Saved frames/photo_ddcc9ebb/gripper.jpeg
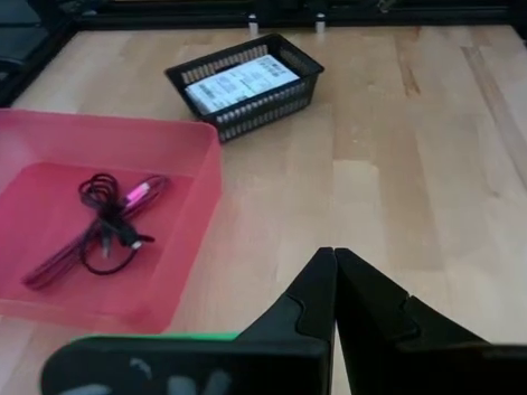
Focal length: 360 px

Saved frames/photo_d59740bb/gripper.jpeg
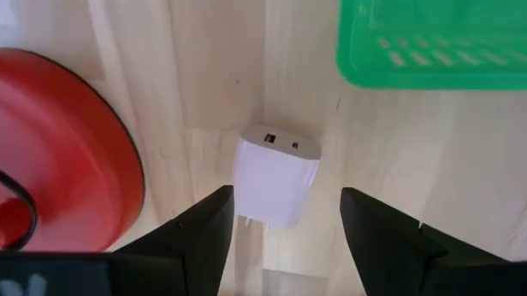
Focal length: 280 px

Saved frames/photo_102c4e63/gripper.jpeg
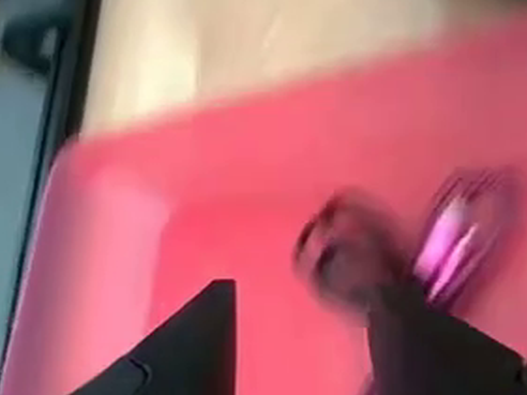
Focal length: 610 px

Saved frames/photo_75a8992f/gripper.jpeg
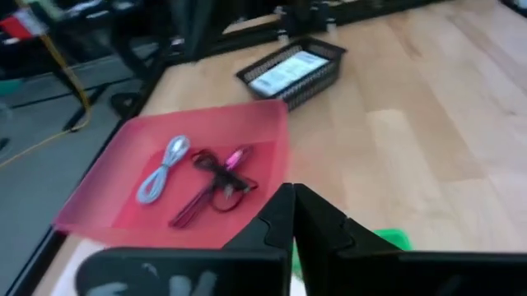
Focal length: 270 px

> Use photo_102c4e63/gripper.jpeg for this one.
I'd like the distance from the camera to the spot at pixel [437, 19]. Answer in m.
I'd say 0.271 m.
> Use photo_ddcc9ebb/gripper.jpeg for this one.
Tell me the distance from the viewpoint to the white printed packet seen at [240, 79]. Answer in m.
Roughly 0.435 m from the viewpoint.
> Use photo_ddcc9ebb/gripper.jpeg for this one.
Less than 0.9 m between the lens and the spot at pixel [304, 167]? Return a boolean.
True
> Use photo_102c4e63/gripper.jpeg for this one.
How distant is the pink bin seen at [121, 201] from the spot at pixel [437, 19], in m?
That's roughly 0.169 m.
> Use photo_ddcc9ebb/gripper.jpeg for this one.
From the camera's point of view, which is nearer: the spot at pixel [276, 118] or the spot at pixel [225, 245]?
That would be the spot at pixel [225, 245].
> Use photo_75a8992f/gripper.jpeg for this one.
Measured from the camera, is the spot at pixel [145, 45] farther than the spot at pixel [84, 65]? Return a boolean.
False
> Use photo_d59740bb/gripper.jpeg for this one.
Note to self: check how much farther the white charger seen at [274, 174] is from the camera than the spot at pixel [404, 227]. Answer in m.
Just about 0.051 m.
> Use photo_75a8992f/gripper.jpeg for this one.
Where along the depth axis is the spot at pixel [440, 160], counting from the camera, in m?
Depth: 0.298 m.
